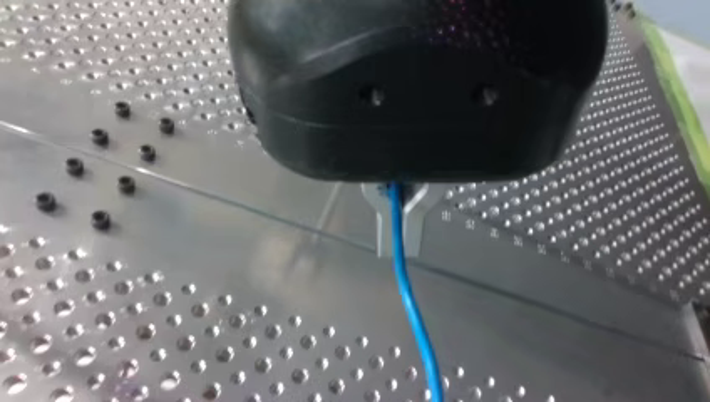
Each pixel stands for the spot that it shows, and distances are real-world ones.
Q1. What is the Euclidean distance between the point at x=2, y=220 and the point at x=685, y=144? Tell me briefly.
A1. Just about 26.2 inches.

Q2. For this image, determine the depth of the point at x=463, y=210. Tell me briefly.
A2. Maybe 15.5 inches.

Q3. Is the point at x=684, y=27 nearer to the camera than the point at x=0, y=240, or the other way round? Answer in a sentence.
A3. That would be the point at x=0, y=240.

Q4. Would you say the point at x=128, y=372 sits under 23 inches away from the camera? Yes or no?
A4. yes

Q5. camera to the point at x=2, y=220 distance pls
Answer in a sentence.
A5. The camera is 10.5 inches from the point at x=2, y=220.

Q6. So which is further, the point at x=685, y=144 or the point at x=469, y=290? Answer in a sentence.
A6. That's the point at x=685, y=144.

